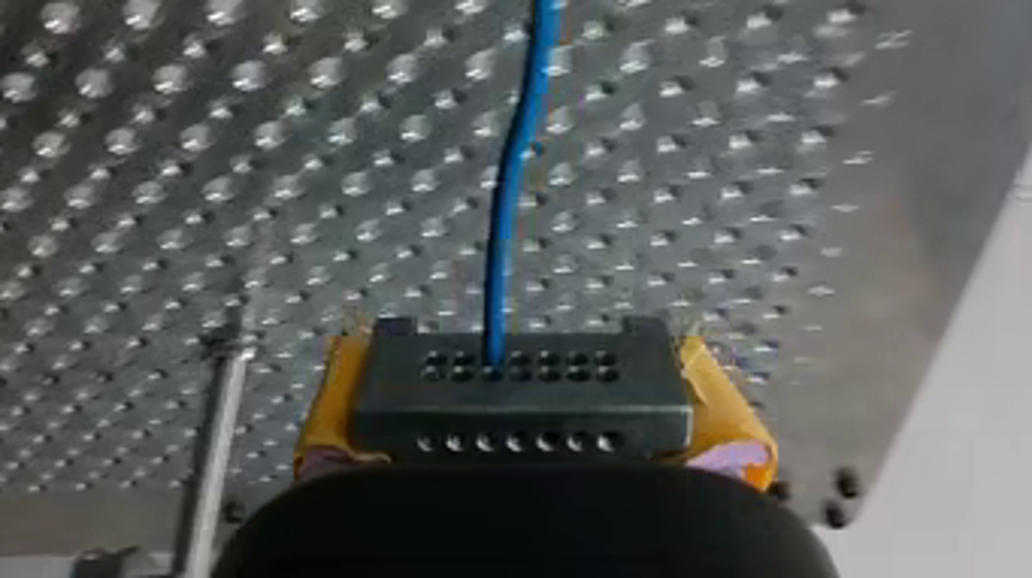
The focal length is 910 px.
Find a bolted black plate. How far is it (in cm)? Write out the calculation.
Location: (582, 400)
Edge pixels: (358, 390), (685, 390)
Span in pixels = 685 - 358 = 327 px
Real span ≈ 4.0 cm
Depth = focal length * real span / span in pixels = 910 * 4.0 / 327 = 11.1 cm
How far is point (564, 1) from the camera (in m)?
0.219
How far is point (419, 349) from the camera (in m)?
0.119
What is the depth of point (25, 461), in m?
0.375
